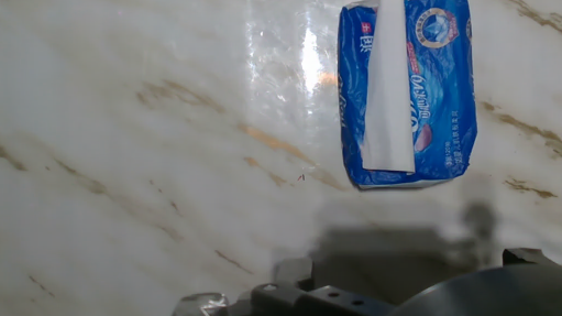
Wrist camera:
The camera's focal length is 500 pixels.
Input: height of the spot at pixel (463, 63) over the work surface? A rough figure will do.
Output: Approx. 42 millimetres.
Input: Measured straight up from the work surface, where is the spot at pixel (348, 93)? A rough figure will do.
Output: Approx. 34 millimetres.
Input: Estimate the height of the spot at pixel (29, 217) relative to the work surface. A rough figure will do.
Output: Approx. 0 millimetres.
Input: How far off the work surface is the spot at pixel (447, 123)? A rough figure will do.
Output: Approx. 43 millimetres.
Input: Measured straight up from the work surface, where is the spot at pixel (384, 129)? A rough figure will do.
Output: Approx. 46 millimetres.
